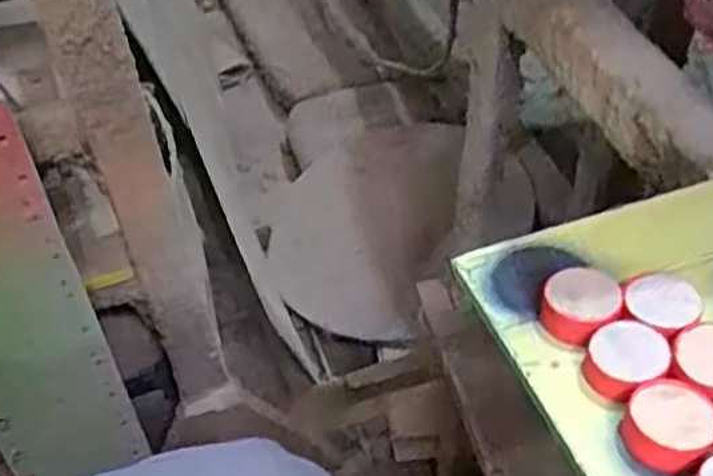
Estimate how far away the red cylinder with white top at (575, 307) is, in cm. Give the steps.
Opposite edges: (539, 307), (622, 307)
Physical span ≈ 2.4 cm
Span in the image = 622 - 539 = 83 px
Focal length ≈ 850 px
Depth = focal length · physical span / span in the image = 850 · 2.4 / 83 = 24.6 cm
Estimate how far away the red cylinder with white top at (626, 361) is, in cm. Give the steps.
Opposite edges: (586, 383), (660, 334)
Physical span ≈ 2.5 cm
Span in the image = √((660 - 586)² + (383 - 334)²) = 89 px
Depth = focal length · physical span / span in the image = 850 · 2.5 / 89 = 23.9 cm
